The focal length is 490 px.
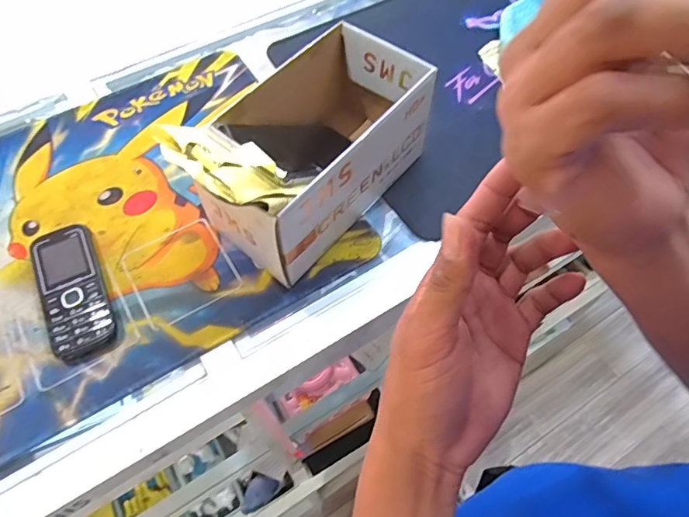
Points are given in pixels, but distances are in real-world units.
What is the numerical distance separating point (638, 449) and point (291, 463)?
3.146 feet

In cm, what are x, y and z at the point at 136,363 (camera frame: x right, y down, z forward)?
(-15.0, 7.6, 35.5)

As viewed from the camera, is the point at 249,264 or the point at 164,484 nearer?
the point at 249,264

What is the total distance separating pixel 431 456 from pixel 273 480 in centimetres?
77.3

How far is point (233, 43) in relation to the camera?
577 mm

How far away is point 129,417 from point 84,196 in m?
0.20

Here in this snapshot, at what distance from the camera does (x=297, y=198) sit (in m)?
0.32

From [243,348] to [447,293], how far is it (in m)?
0.18

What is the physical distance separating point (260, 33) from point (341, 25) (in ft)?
0.73

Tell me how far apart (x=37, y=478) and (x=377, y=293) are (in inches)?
10.12

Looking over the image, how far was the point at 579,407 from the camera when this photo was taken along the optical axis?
1335 mm

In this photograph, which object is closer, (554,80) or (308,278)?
(554,80)

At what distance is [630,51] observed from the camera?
14.5 cm

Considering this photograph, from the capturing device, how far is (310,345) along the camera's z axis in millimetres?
364

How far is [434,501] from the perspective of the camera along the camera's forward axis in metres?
0.26

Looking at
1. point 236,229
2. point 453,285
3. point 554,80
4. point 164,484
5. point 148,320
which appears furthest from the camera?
point 164,484

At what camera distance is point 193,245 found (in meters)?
0.40

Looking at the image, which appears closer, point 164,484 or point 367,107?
point 367,107

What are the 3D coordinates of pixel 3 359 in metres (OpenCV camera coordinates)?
(-0.246, 0.073, 0.356)

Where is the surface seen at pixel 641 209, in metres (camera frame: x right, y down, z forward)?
(0.113, -0.019, 0.187)

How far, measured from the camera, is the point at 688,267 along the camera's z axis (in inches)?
8.93

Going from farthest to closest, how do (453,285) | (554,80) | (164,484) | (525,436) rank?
1. (525,436)
2. (164,484)
3. (453,285)
4. (554,80)

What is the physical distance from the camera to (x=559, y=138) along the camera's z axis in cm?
16.2
